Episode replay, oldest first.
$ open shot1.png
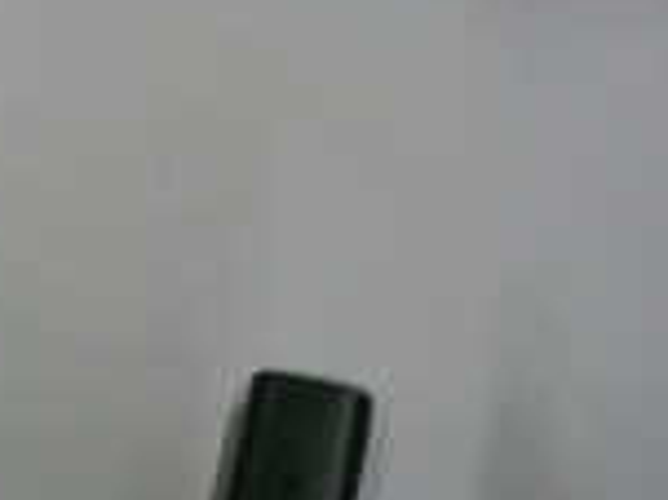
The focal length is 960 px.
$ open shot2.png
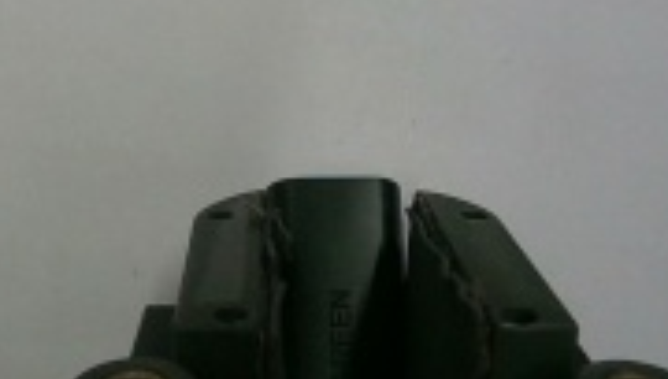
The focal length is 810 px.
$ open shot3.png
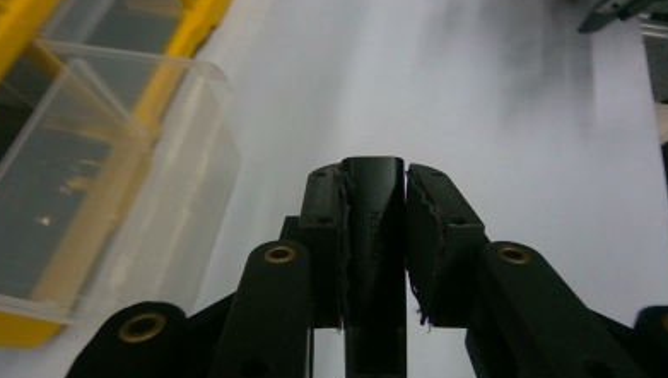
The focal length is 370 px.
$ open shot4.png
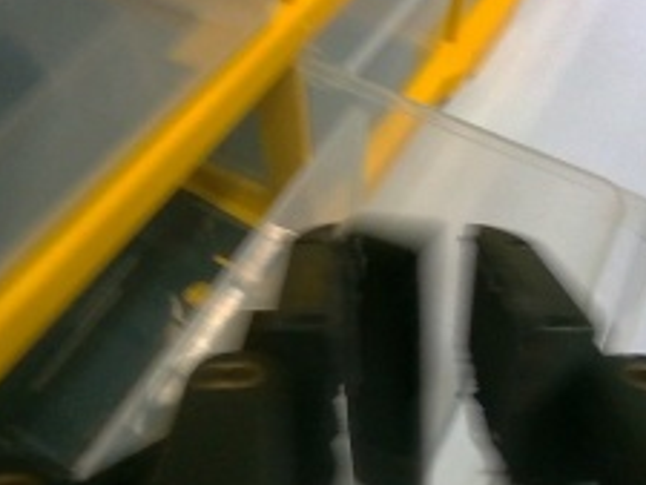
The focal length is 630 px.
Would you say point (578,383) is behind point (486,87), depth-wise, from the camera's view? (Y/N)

N

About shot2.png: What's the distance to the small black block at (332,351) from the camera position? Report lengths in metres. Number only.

0.087

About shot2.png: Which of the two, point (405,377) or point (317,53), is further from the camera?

point (317,53)

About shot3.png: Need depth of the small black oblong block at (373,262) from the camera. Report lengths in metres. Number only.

0.088

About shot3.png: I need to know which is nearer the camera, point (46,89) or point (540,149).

point (46,89)

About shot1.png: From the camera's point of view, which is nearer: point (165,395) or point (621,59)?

point (165,395)

